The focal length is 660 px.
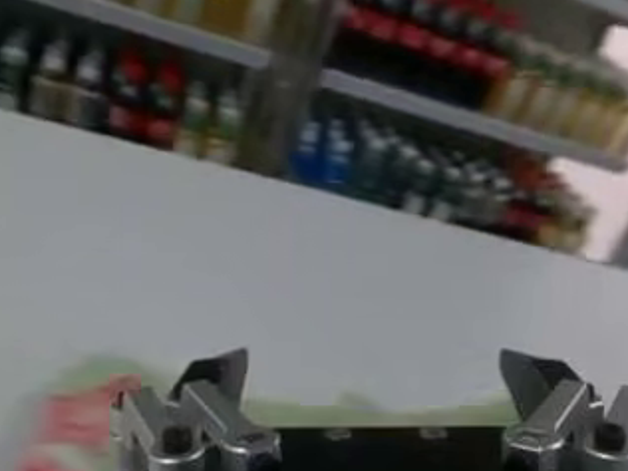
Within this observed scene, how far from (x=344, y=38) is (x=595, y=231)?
155.3cm

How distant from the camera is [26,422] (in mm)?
279

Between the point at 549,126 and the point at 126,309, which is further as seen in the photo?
the point at 549,126

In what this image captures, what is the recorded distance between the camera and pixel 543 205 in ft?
5.40

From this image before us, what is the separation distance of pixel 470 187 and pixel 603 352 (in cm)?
107.2

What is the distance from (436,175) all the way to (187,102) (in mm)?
609

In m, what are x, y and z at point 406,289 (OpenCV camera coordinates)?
(0.071, 0.041, 0.504)

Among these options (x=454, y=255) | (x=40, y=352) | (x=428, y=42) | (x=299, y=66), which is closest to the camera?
(x=40, y=352)

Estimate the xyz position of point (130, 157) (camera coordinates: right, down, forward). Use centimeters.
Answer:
(-14.9, -6.3, 53.4)

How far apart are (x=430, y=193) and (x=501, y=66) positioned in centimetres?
33.9

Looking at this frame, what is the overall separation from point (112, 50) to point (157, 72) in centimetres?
13.7

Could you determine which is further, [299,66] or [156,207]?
[299,66]

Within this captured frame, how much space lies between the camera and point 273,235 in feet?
1.65

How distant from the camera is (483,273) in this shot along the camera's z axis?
0.58 meters

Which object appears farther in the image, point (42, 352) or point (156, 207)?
point (156, 207)

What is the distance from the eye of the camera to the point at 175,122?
4.510 ft

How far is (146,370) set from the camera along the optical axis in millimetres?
331

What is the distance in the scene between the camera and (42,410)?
0.942 feet

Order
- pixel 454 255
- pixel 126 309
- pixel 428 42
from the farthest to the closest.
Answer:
pixel 428 42
pixel 454 255
pixel 126 309

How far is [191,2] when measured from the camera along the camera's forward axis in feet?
4.14

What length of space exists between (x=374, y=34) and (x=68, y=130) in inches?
37.54

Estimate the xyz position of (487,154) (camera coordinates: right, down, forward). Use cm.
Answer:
(46.6, -21.9, 173.6)

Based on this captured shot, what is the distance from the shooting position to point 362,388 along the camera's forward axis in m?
0.38
